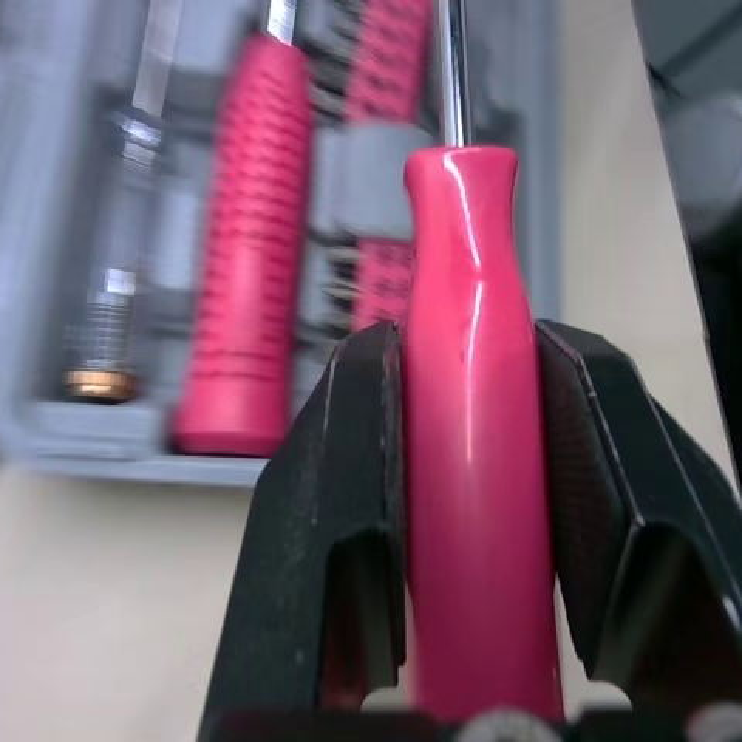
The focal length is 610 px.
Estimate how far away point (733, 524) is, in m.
0.059
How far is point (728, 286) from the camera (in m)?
0.357
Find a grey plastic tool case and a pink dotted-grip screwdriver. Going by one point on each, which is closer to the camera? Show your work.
Grey plastic tool case: at (53, 68), depth ≈ 15.5 cm
Pink dotted-grip screwdriver: at (232, 413), depth ≈ 13.1 cm
Comparison: 13.1 < 15.5
Closer to the camera: pink dotted-grip screwdriver
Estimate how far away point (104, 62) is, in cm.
15.8
